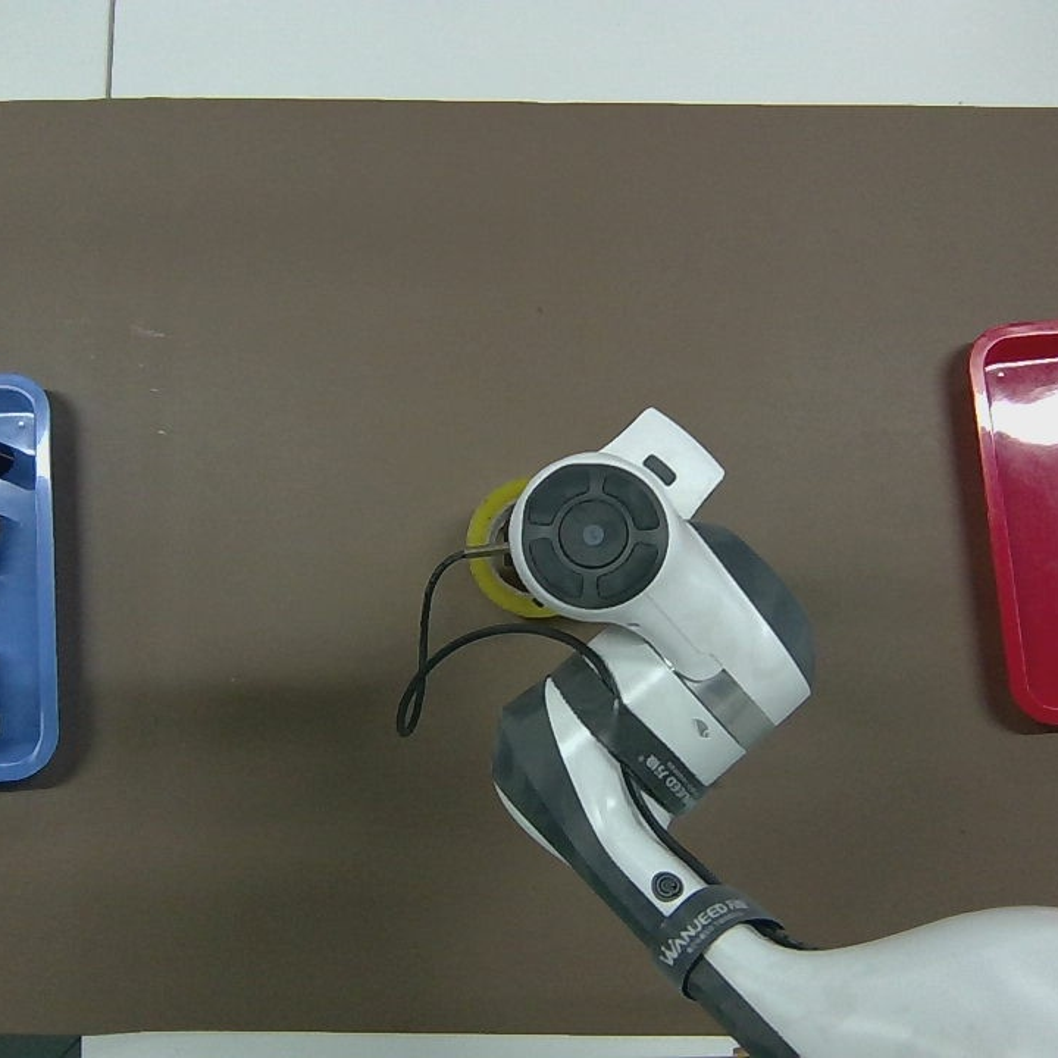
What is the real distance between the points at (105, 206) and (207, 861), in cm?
57.2
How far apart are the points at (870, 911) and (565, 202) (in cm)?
65.2
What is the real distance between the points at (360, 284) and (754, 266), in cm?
34.5
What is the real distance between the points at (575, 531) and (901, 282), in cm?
56.1
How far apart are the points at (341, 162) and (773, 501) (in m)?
0.481
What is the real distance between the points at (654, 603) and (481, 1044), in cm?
53.0
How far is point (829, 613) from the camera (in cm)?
84.8
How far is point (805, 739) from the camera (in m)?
0.840
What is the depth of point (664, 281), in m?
0.880
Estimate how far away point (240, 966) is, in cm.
81.7
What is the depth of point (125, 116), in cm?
89.1
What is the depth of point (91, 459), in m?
0.856
